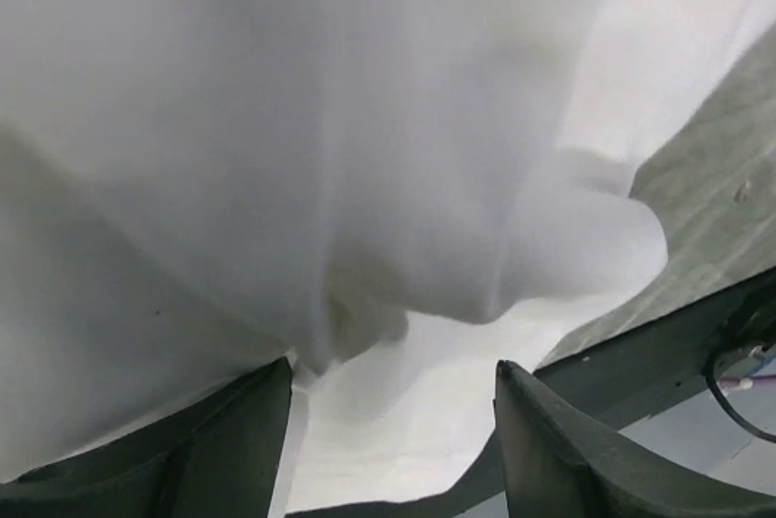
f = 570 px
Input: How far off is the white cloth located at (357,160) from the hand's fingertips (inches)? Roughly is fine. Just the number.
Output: 2
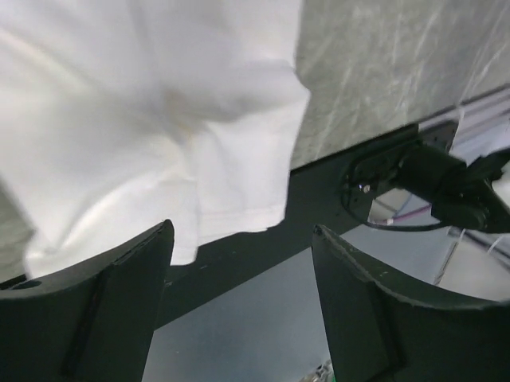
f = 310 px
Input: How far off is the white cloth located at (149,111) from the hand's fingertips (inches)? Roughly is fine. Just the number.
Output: 4
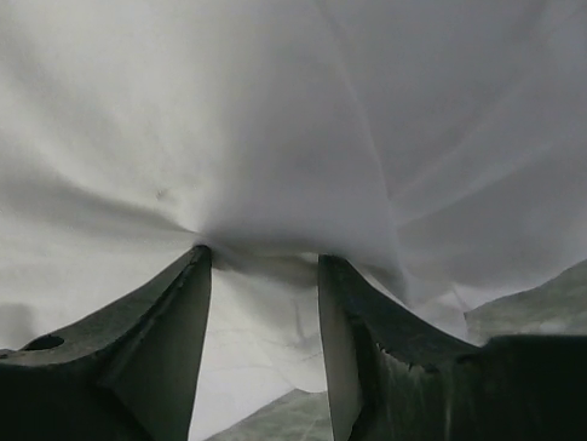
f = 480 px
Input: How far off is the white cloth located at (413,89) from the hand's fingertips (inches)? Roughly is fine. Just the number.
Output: 3
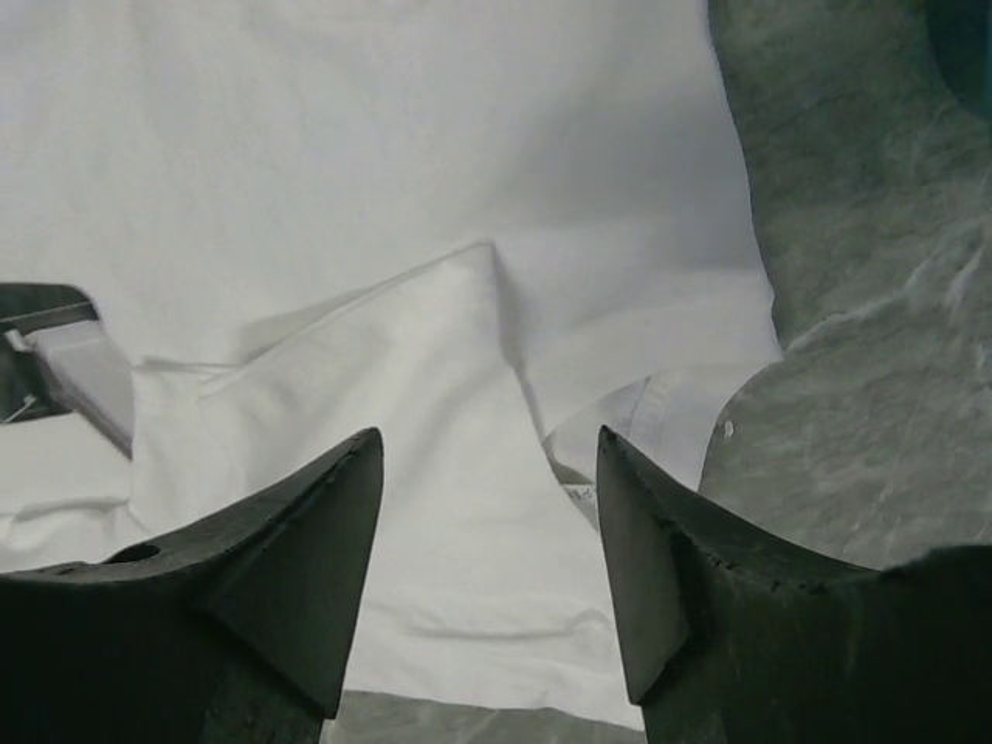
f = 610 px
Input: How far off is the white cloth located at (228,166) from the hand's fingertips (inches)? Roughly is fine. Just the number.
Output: 5
